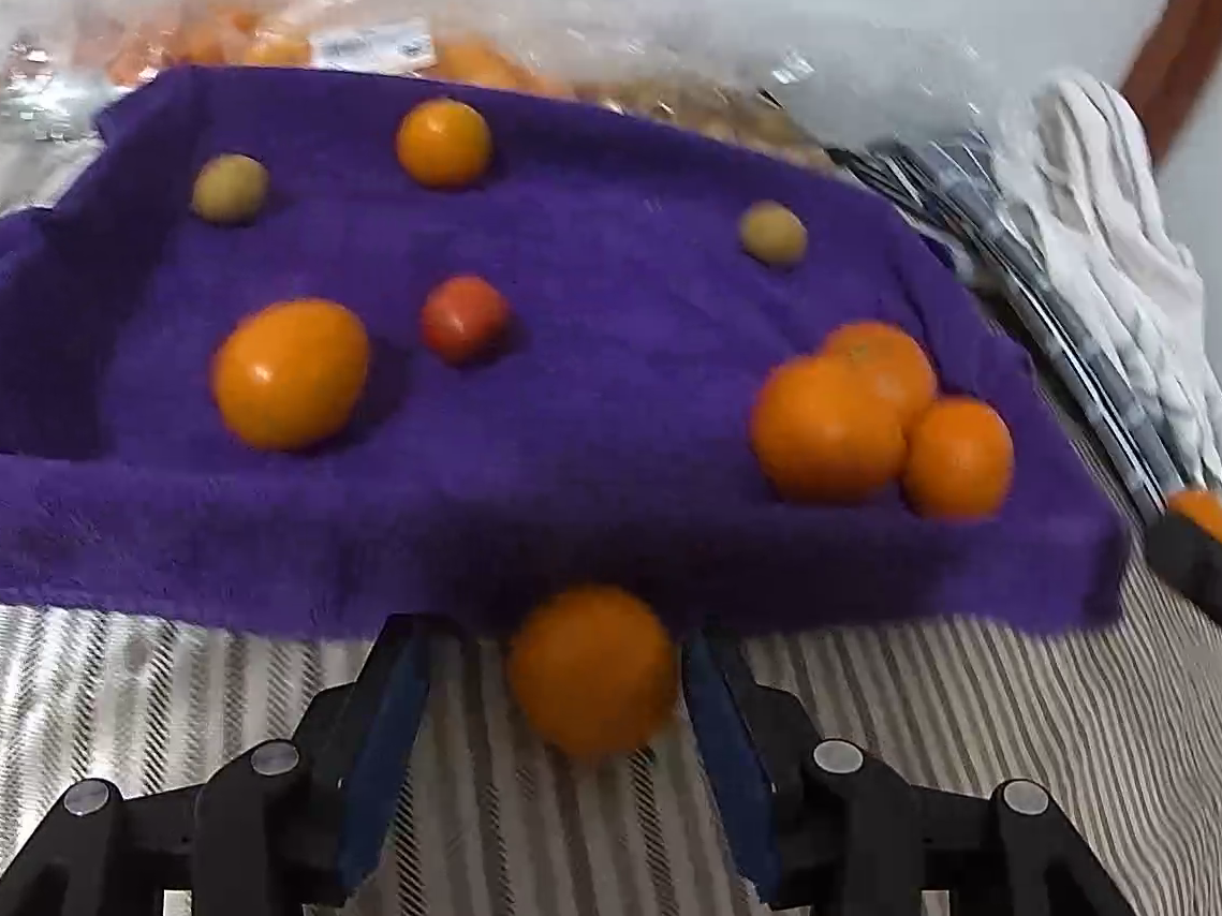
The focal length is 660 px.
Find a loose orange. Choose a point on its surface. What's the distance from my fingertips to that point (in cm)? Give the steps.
Where the fingertips would meet: at (558, 633), depth ≈ 13.1 cm
Loose orange: at (592, 669), depth ≈ 10.9 cm
Forward = object depth - fingertip depth = 10.9 - 13.1 = -2.2 cm
Right of the fingertips ≈ 0.6 cm
Down from the fingertips ≈ 0.1 cm
Straight-line distance = sqrt(forward^2 + right^2 + down^2) = sqrt((-2.2)^2 + 0.6^2 + 0.1^2) = 2.3 cm
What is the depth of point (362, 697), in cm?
8.8
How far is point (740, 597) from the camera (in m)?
0.13
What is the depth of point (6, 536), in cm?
8.5
